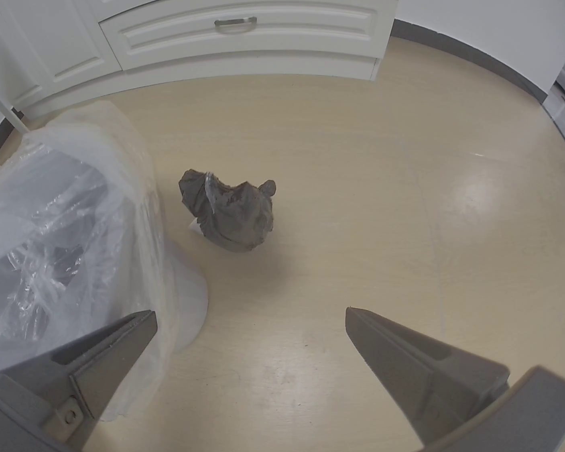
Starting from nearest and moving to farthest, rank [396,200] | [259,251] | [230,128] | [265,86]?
[259,251] → [396,200] → [230,128] → [265,86]

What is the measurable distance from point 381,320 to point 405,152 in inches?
18.34

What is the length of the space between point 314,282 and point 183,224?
23.8cm

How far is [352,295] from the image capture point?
309 millimetres

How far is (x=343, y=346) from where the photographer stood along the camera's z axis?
281 millimetres

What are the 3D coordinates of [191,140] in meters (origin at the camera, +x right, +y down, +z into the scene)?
(-0.203, -0.195, 0.418)

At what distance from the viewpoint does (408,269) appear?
32.7 centimetres

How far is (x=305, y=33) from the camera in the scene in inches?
15.99

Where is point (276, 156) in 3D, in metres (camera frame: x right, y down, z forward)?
(-0.010, -0.139, 0.404)

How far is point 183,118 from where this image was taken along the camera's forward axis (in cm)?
44.9

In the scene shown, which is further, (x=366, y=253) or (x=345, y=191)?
(x=345, y=191)

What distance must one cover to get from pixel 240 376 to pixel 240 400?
0.037 meters

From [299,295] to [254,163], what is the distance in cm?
25.6

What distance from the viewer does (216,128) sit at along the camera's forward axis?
43.4cm

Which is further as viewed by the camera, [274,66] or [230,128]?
[274,66]

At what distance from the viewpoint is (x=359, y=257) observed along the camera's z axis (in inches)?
13.07

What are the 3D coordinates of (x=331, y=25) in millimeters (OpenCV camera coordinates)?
(144, -488, 382)

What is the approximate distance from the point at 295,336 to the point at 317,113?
1.526 ft

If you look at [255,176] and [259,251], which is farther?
[255,176]

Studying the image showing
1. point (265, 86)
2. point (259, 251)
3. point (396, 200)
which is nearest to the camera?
point (259, 251)

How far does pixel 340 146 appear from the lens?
421 mm

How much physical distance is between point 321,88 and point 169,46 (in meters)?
0.451

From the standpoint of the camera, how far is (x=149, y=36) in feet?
1.180
